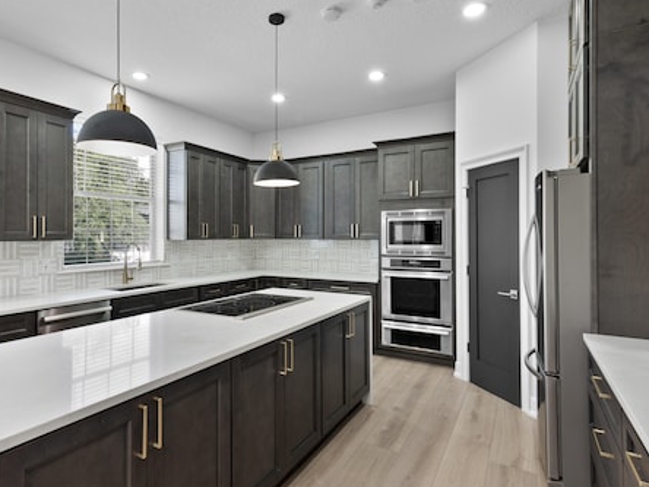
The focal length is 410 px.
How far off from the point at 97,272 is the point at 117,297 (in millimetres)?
649

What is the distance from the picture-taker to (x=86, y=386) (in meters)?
1.26

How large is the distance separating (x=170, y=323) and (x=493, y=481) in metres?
2.08

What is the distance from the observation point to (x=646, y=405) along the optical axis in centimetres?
137

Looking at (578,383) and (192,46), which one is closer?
(578,383)

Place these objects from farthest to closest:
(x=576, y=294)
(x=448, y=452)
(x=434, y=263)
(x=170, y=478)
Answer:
(x=434, y=263), (x=448, y=452), (x=576, y=294), (x=170, y=478)

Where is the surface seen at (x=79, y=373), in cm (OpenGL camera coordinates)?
(-89, -47, -137)

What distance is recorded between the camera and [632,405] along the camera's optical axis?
1.37 meters

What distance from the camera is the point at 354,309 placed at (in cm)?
316

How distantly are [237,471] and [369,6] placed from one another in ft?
10.2

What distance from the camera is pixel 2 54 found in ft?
10.1

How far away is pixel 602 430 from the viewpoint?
1878 mm

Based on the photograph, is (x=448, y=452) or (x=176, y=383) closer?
(x=176, y=383)

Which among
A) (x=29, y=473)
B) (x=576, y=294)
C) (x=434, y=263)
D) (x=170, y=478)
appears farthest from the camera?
(x=434, y=263)

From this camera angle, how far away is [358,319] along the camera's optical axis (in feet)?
10.8

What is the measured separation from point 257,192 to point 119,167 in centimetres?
209

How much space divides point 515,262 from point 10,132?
421cm

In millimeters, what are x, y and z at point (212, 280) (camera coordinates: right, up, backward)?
(-1393, -447, -4831)

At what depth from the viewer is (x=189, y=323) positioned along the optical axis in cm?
223

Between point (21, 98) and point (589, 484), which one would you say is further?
point (21, 98)

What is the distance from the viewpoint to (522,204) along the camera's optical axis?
3585 millimetres

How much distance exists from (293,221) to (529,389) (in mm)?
3504

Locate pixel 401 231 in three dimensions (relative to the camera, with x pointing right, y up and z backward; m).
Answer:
(0.86, 0.14, -4.93)
